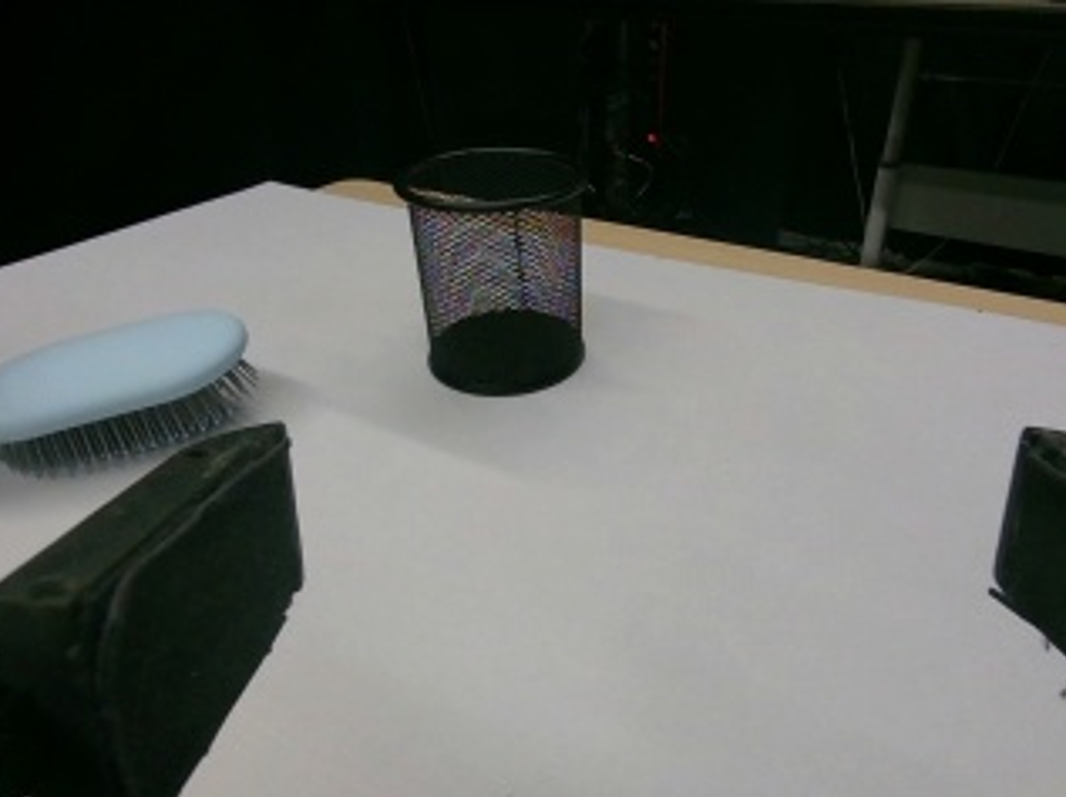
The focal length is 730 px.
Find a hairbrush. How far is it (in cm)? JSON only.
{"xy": [105, 385], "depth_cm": 30.7}
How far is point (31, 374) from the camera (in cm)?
31.4
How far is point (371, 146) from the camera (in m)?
1.532
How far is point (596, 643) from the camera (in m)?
0.235
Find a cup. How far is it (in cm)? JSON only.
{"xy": [499, 274], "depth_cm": 32.5}
